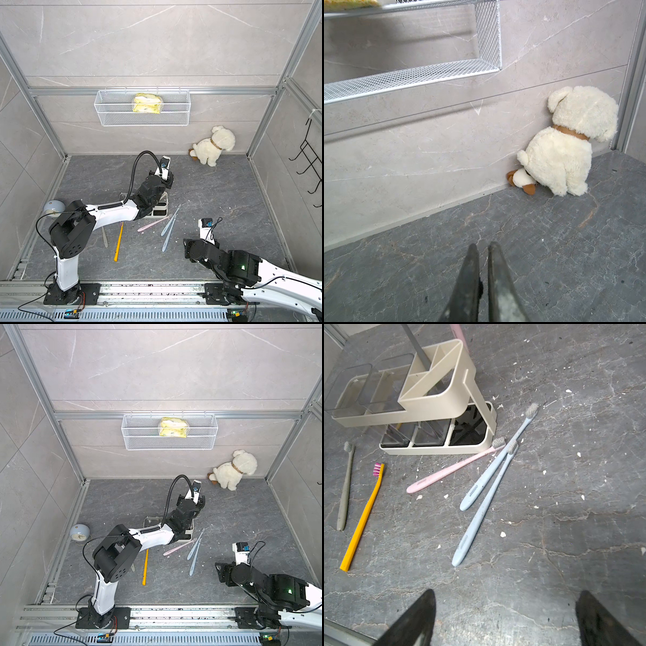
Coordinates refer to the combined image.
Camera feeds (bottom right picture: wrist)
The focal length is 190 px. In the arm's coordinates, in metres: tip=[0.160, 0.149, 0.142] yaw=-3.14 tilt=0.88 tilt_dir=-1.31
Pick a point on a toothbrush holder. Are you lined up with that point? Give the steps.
Toothbrush holder: at (437, 406)
Spot straight below the gripper: (544, 582)
Gap right in the image ≈ -0.098 m
Gap up in the image ≈ 0.173 m
Image right, in the arm's axes = (cos(yaw), sin(yaw)) = (cos(-3.14), sin(-3.14)) = (-1.000, -0.002)
Image up, in the arm's axes = (-sin(yaw), cos(yaw)) = (0.002, -1.000)
Move = gap right × image right + gap up × image up = -0.098 × (-1.000, -0.002) + 0.173 × (0.002, -1.000) = (0.098, -0.173) m
Goal = tip + move = (0.160, 0.149) + (0.098, -0.173) = (0.258, -0.024) m
Distance to move = √(0.098² + (-0.173)²) = 0.199 m
Lined up (within 0.02 m)? 0.199 ≥ 0.02, so no
